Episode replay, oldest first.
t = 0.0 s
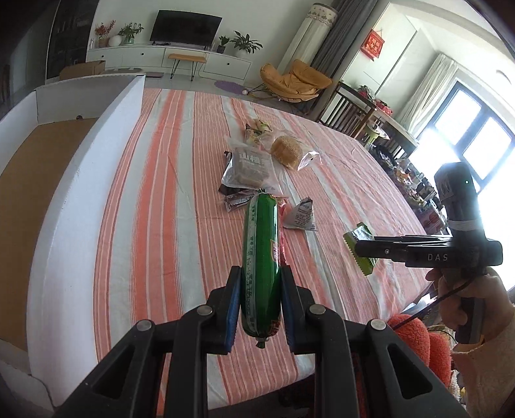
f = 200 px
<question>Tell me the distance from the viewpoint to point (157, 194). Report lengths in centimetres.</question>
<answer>The distance between the lens and point (157, 194) is 25.6 centimeters.</answer>
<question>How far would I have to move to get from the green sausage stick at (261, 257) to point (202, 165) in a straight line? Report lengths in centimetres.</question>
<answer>Taking depth into account, the green sausage stick at (261, 257) and point (202, 165) are 25.4 centimeters apart.</answer>
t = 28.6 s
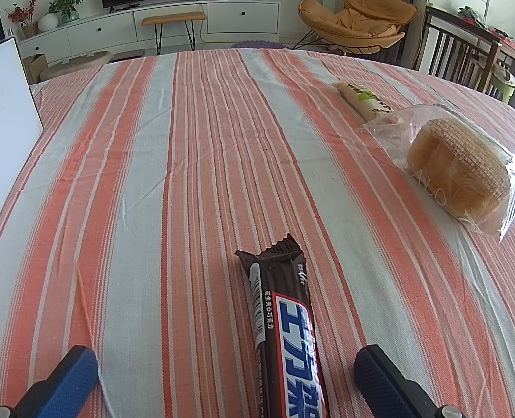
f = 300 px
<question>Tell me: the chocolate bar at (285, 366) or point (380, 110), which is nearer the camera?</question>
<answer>Of the chocolate bar at (285, 366) and point (380, 110), the camera is closer to the chocolate bar at (285, 366).</answer>
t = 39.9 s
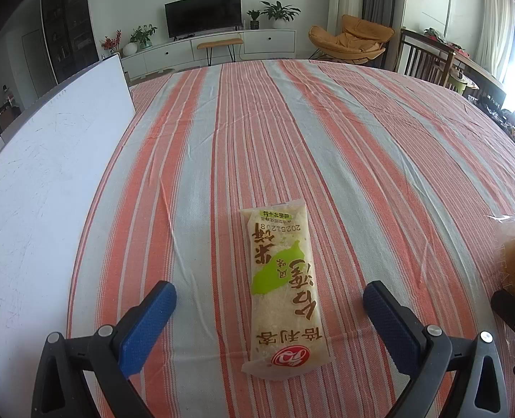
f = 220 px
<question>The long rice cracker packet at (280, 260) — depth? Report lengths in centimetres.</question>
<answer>In this image, the depth of the long rice cracker packet at (280, 260) is roughly 10.3 centimeters.</answer>
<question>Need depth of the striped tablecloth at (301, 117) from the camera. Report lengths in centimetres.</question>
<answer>Looking through the camera, the striped tablecloth at (301, 117) is about 22.0 centimeters away.</answer>
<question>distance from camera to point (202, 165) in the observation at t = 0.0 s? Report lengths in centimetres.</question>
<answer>The camera's distance to point (202, 165) in the observation at t = 0.0 s comes out to 32.7 centimeters.</answer>
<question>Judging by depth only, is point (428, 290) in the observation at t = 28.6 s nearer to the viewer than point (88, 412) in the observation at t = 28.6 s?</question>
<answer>no</answer>
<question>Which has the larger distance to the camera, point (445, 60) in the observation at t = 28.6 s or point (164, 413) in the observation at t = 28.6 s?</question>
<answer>For point (445, 60) in the observation at t = 28.6 s versus point (164, 413) in the observation at t = 28.6 s, the deeper object is point (445, 60) in the observation at t = 28.6 s.</answer>
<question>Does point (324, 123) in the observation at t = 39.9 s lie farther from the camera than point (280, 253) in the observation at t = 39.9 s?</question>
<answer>yes</answer>
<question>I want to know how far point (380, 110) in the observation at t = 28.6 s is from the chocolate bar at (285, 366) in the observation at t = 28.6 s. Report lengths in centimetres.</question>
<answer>Straight-line distance, point (380, 110) in the observation at t = 28.6 s to the chocolate bar at (285, 366) in the observation at t = 28.6 s: 23.3 centimeters.</answer>
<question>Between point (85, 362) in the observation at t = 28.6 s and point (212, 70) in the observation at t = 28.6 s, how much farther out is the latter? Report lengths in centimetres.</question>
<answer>The depth of point (212, 70) in the observation at t = 28.6 s exceeds that of point (85, 362) in the observation at t = 28.6 s by 23.5 centimeters.</answer>
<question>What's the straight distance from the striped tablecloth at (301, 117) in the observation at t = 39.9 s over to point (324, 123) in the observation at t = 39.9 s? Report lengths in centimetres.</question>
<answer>In the real scene, the striped tablecloth at (301, 117) in the observation at t = 39.9 s and point (324, 123) in the observation at t = 39.9 s are separated by 2.5 centimeters, point to point.</answer>
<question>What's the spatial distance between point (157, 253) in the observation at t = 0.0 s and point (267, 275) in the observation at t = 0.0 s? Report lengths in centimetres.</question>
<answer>The direct distance between point (157, 253) in the observation at t = 0.0 s and point (267, 275) in the observation at t = 0.0 s works out to 15.6 centimeters.</answer>
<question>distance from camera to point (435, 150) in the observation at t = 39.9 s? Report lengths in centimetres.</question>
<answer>Point (435, 150) in the observation at t = 39.9 s has a depth from the camera of 19.0 centimeters.</answer>
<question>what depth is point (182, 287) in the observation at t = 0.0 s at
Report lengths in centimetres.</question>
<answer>From where the picture was taken, point (182, 287) in the observation at t = 0.0 s is about 19.2 centimeters away.</answer>
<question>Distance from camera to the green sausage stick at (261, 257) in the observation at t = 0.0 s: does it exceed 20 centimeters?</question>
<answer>no</answer>
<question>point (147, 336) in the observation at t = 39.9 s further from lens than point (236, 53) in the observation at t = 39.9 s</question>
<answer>no</answer>
